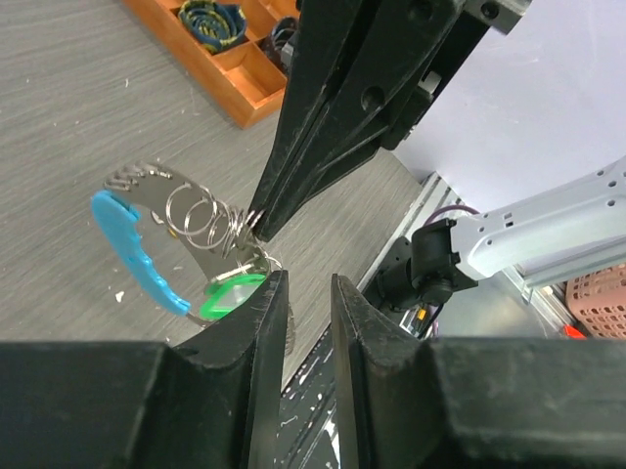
Input: Along the approach axis only, how far from the fingertips to the green tag in metres?
Output: 0.006
Input: Tell me the sideways distance I'd have to cover to line up with the green tag. (Unit: metres) Positive means right.
Output: -0.036
